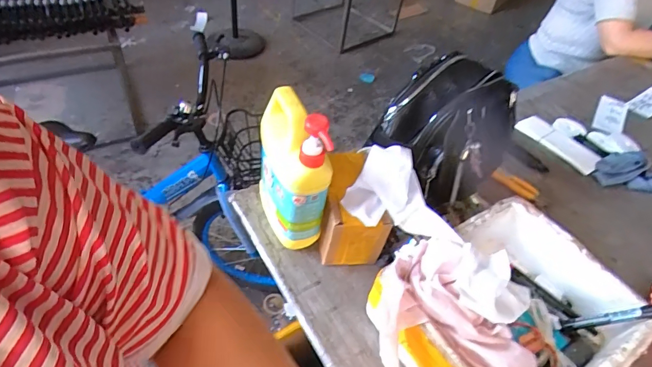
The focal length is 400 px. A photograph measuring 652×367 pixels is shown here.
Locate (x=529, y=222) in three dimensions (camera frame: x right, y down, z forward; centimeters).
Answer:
(30.7, 5.8, 64.0)

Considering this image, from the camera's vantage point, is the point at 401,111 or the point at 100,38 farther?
the point at 100,38

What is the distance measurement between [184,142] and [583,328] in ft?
4.890

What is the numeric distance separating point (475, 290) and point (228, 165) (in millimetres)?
688

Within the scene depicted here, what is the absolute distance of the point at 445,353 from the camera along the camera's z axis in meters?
0.461

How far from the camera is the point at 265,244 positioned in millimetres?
639

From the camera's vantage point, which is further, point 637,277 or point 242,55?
point 242,55

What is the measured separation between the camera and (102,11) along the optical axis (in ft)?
4.774

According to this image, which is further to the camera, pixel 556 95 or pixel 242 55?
pixel 242 55

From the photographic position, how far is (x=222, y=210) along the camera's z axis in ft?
3.630

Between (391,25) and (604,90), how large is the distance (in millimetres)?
1760

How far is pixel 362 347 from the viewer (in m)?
0.557

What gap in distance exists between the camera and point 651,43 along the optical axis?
1266 millimetres

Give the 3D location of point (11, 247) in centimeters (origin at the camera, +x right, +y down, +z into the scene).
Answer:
(-14.7, 3.0, 17.9)

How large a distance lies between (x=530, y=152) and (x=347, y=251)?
20.08 inches

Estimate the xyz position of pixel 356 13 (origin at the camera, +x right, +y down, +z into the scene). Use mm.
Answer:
(182, -1035, 2423)

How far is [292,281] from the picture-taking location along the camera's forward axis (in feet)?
1.944

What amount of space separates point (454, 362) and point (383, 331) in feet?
0.260

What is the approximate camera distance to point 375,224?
0.560 metres

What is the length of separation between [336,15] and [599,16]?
1439 mm

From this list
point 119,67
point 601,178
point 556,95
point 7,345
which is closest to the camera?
point 7,345

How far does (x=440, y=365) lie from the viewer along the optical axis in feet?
1.544

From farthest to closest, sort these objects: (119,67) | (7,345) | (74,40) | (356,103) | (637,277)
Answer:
(356,103), (119,67), (74,40), (637,277), (7,345)
